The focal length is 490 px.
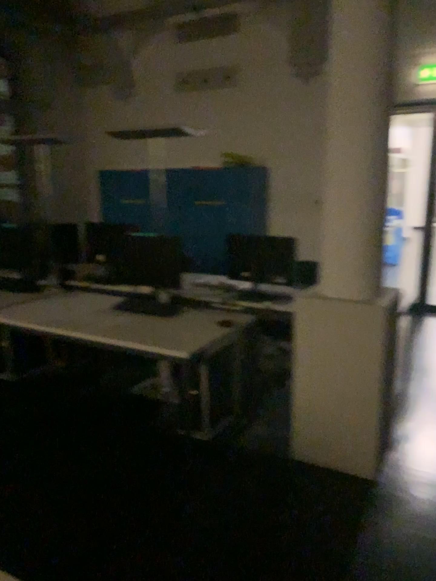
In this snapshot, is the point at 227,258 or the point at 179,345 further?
the point at 227,258

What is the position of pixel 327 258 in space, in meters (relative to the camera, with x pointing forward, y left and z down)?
(2.58, -0.58, -0.13)

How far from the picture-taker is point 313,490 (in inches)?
99.0

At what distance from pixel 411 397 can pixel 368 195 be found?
1036 millimetres

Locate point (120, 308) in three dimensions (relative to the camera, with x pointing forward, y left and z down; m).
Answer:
(3.26, 0.65, 0.16)

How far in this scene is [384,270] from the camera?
2.55m

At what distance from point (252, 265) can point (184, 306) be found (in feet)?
1.90

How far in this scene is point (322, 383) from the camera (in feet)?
8.69

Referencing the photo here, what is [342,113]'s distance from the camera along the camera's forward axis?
2422mm

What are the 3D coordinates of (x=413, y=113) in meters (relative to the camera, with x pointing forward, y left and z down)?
(2.30, -0.92, -0.80)

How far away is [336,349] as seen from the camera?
2.57 meters

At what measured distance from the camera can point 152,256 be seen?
3230mm

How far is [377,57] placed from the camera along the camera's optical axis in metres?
2.35

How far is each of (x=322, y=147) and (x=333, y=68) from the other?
37cm

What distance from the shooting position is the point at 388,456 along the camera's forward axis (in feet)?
8.91

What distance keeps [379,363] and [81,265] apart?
9.46ft

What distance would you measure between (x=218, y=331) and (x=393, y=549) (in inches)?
53.5

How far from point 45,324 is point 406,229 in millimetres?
2129

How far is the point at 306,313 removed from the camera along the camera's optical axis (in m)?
2.58
